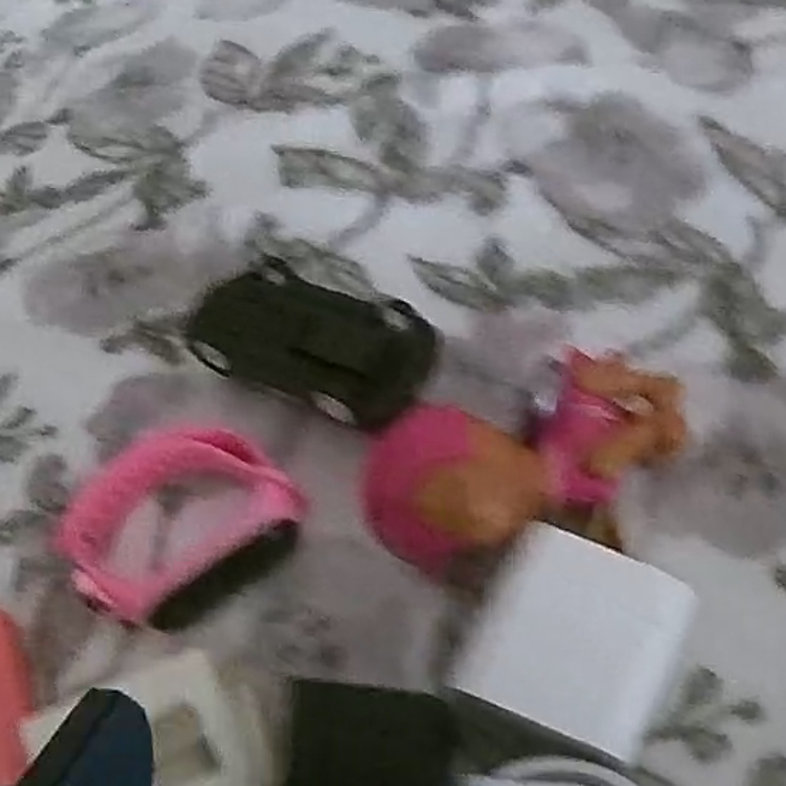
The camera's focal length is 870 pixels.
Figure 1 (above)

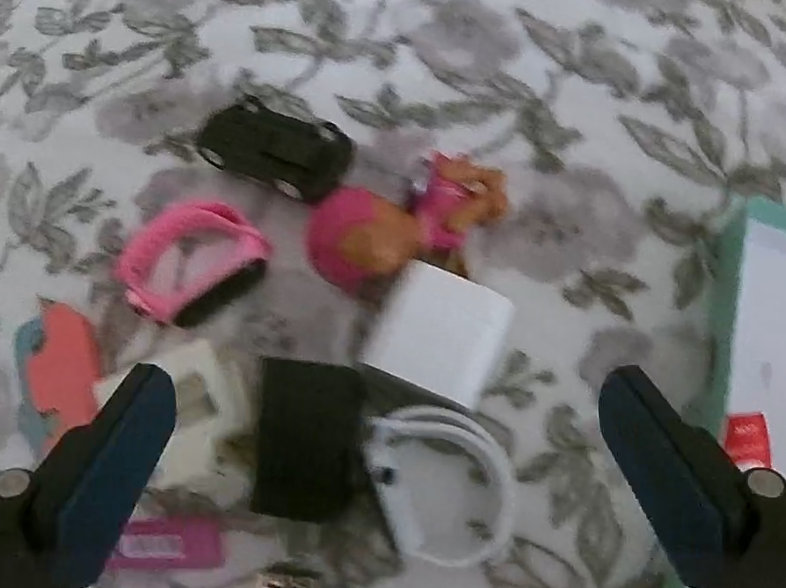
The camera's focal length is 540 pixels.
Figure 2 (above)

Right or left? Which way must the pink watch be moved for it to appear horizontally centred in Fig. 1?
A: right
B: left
A
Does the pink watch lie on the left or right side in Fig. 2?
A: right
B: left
B
